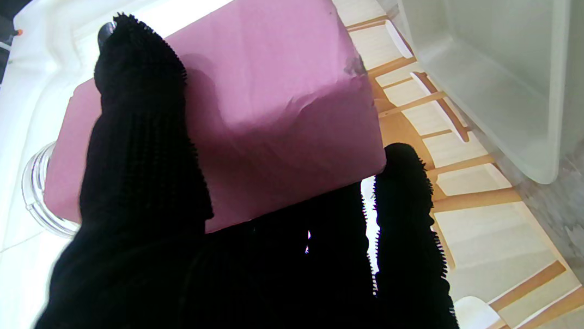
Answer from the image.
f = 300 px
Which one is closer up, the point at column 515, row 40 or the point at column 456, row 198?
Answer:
The point at column 515, row 40.
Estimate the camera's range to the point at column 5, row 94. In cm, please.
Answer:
83.3 centimeters.
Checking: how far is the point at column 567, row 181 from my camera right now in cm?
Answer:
26.5 centimeters.
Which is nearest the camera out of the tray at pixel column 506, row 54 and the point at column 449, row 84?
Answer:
The tray at pixel column 506, row 54.
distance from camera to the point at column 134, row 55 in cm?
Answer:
7.8 centimeters.
